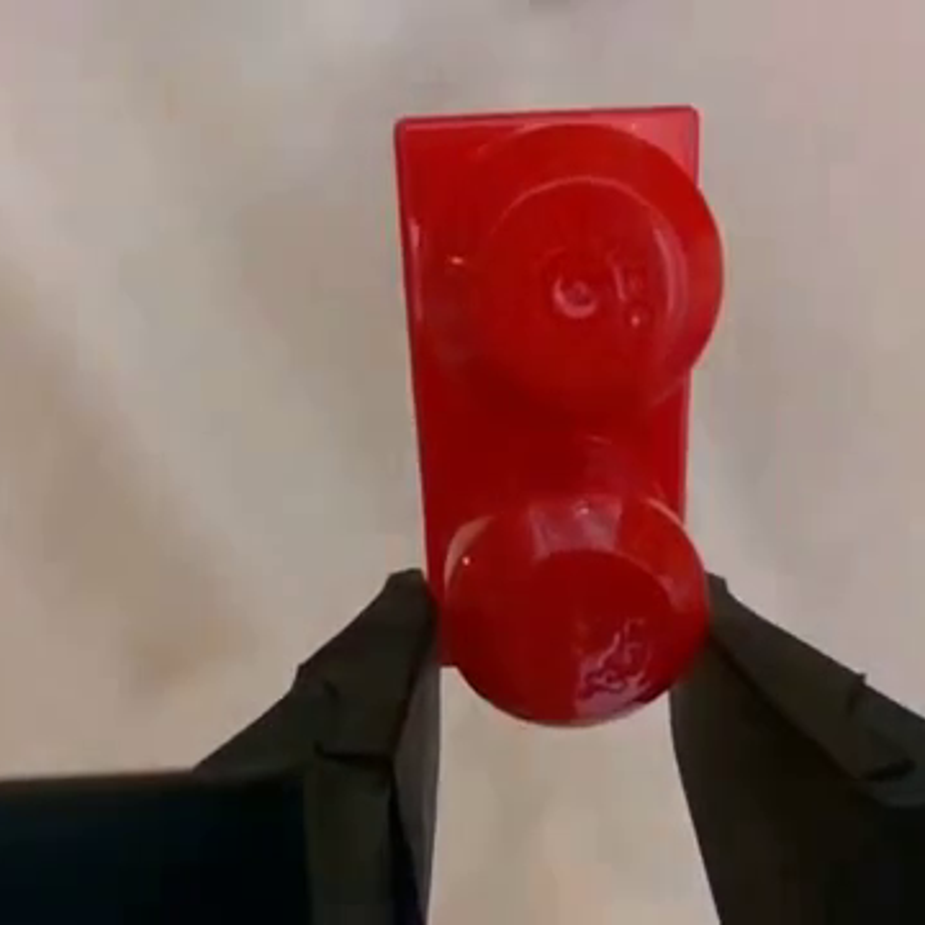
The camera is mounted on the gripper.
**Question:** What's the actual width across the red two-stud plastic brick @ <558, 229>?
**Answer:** The red two-stud plastic brick @ <558, 229>: about 1.2 in.

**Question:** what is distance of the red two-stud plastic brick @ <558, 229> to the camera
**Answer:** Depth: 3.1 in.

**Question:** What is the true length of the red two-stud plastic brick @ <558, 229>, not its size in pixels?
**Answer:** My estimate is 2.5 in.

